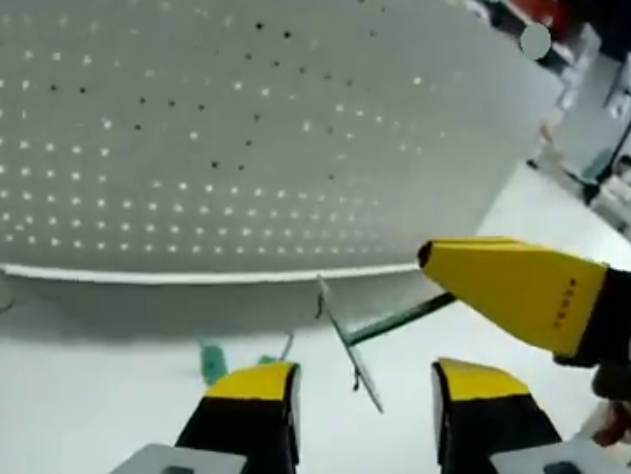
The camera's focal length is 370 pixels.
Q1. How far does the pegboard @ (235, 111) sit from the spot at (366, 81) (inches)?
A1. 5.0 in.

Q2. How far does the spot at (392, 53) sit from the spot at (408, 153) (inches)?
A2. 5.1 in.

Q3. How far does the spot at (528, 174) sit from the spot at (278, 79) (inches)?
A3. 68.1 in.

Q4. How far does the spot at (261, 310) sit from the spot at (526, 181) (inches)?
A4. 59.3 in.

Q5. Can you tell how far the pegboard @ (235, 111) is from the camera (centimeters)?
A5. 29.9 cm.

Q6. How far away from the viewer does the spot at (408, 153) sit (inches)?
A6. 16.3 in.

